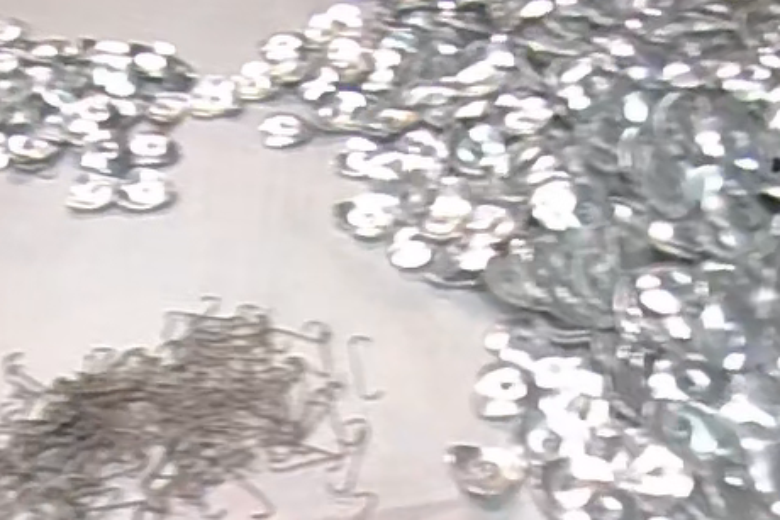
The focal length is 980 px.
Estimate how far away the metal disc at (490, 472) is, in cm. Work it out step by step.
Edge pixels: (449, 472), (526, 472)
Physical size ~ 3.7 cm
Size in pixels = 526 - 449 = 77 px
Depth = focal length * physical size / size in pixels = 980 * 3.7 / 77 = 47.1 cm
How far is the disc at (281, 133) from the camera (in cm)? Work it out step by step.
Edge pixels: (259, 130), (310, 131)
Physical size ~ 3.5 cm
Size in pixels = sqrt((310 - 259)**2 + (131 - 130)**2) = 51 px
Depth = focal length * physical size / size in pixels = 980 * 3.5 / 51 = 67.3 cm
